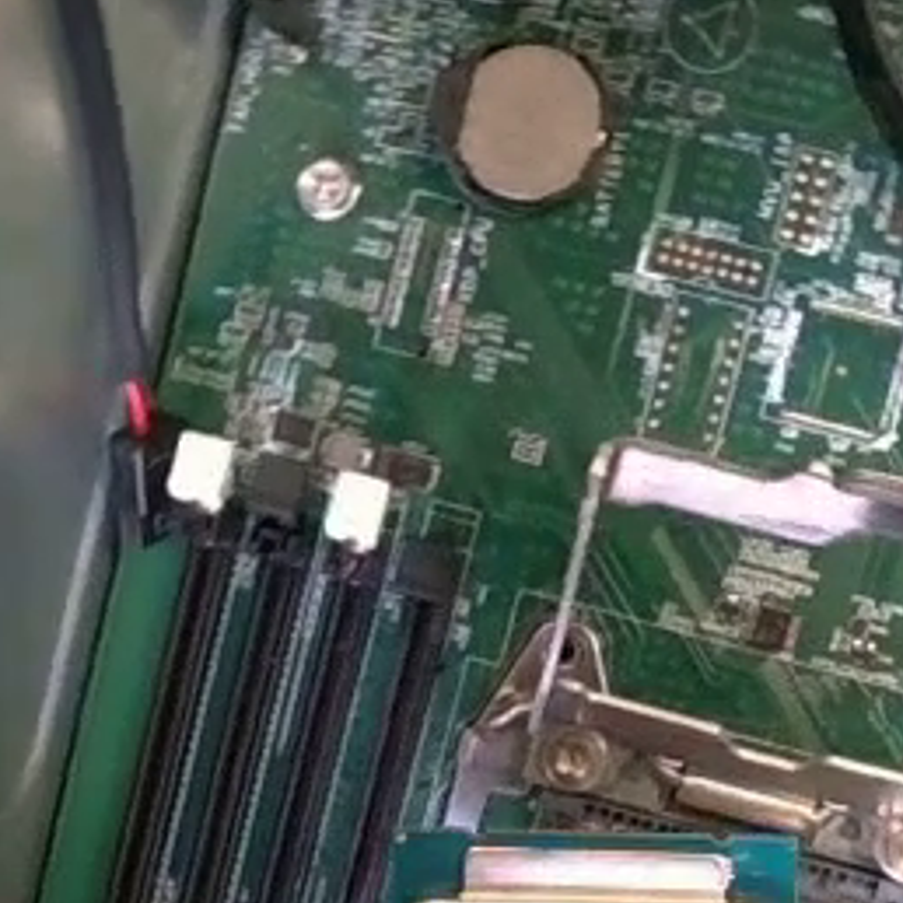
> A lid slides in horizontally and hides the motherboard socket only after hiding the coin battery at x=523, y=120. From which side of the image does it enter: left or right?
left
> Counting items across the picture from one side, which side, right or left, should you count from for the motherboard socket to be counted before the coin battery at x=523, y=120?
right
